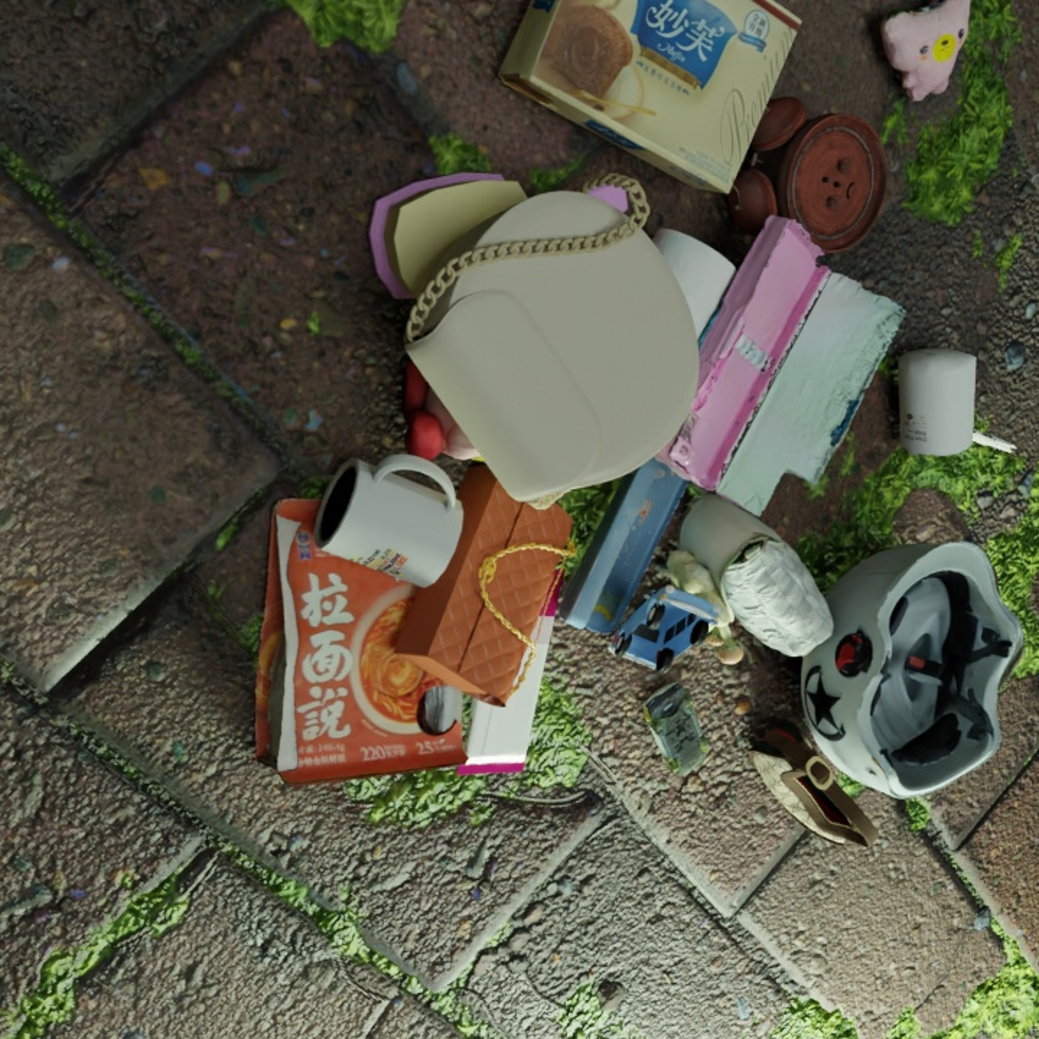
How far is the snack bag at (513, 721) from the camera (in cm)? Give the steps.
Edge pixels: (557, 583), (519, 772)
Physical size: about 17.1 cm
Size in the image = sqrt((557 - 519)^2 + (772 - 583)^2) = 193 px
Focal length: about 1320 px
Depth = focal length * physical size / size in the image = 1320 * 17.1 / 193 = 117.0 cm
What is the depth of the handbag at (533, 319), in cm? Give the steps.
Edge pixels: (514, 202), (620, 478)
Physical size: about 22.0 cm
Size in the image = sqrt((620 - 514)^2 + (478 - 202)^2) = 296 px
Depth = focal length * physical size / size in the image = 1320 * 22.0 / 296 = 98.1 cm
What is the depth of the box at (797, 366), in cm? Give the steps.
Edge pixels: (801, 224), (676, 475)
Physical size: about 24.1 cm
Size in the image = sqrt((801 - 676)^2 + (475 - 224)^2) = 280 px
Depth = focal length * physical size / size in the image = 1320 * 24.1 / 280 = 113.6 cm
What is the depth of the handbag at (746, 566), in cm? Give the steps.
Edge pixels: (697, 497), (815, 647)
Physical size: about 18.1 cm
Size in the image = sqrt((815 - 697)^2 + (647 - 497)^2) = 191 px
Depth = focal length * physical size / size in the image = 1320 * 18.1 / 191 = 125.1 cm
